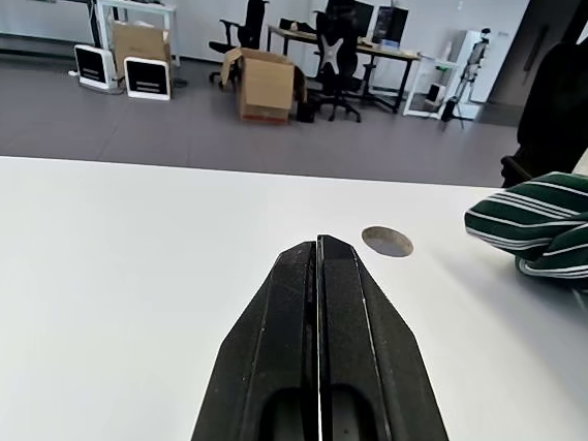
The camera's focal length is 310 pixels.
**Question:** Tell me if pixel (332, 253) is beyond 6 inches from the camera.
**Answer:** Nope

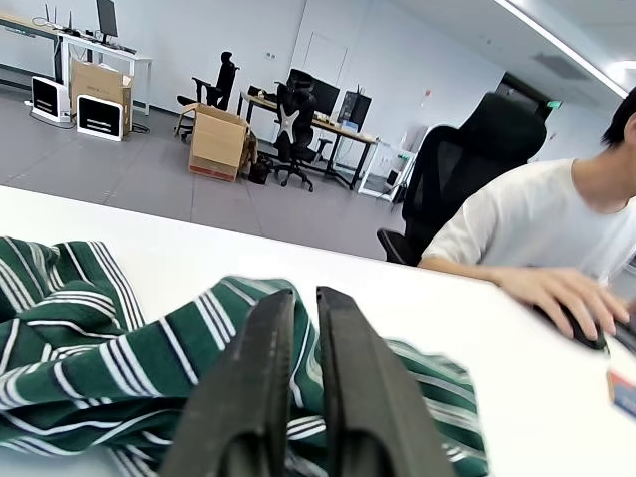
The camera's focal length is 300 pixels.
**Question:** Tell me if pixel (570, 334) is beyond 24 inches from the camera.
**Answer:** Nope

